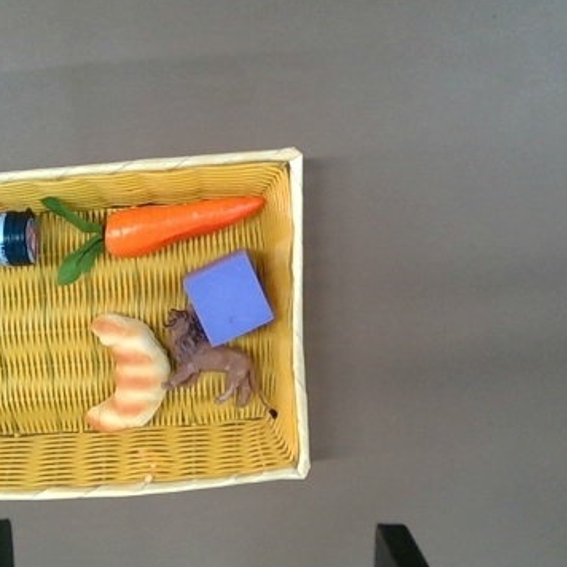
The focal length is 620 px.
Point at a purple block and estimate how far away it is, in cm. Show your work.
Position in the image: (225, 290)
Edge pixels: (212, 264), (245, 333)
Apparent size = √((245 − 212)² + (333 − 264)²) = 76 px
Actual size ≈ 6.5 cm
Distance from the camera = focal length × actual size ÷ apparent size = 620 × 6.5 ÷ 76 = 53.0 cm
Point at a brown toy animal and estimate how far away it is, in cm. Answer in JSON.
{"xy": [196, 357], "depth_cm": 56.2}
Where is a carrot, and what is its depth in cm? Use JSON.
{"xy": [136, 231], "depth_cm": 52.7}
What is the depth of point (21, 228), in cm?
52.3
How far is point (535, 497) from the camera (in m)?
0.633
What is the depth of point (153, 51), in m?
0.534
